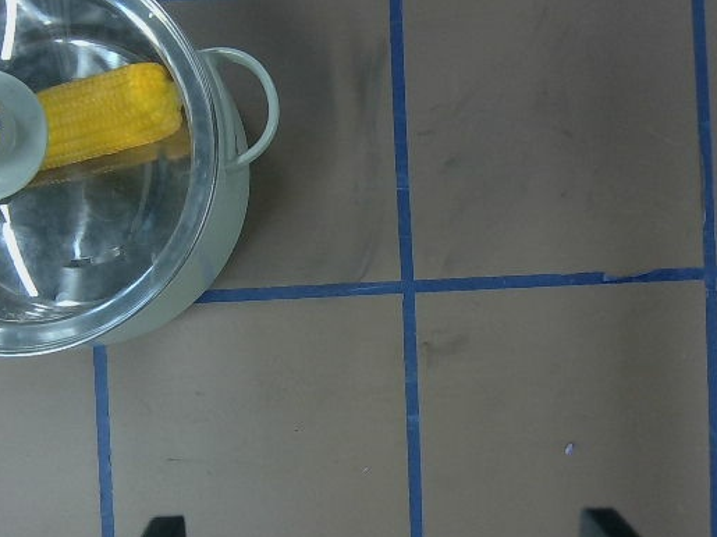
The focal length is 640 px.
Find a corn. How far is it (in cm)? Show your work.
Position in the image: (119, 110)
Opposite edges: (94, 76), (114, 152)
Apparent size = √((114 - 94)² + (152 - 76)²) = 79 px
Real size ≈ 4.9 cm
Distance from the camera = focal length × real size / apparent size = 640 × 4.9 / 79 = 39.7 cm
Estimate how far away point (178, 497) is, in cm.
50.7
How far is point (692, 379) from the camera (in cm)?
50.2
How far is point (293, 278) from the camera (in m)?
0.50
